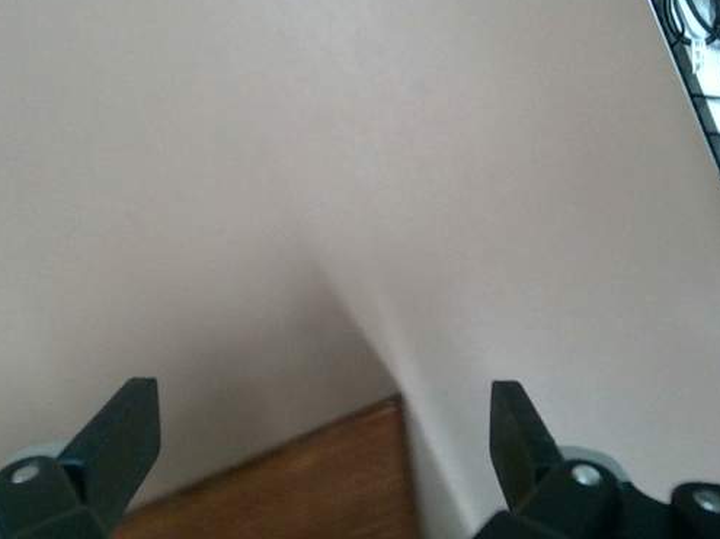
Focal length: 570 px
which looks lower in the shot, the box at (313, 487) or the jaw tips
the box at (313, 487)
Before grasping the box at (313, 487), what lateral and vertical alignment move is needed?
26 millimeters to the left, then 190 millimeters down
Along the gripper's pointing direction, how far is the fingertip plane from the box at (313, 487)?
261 millimeters
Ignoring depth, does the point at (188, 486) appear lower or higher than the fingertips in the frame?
lower
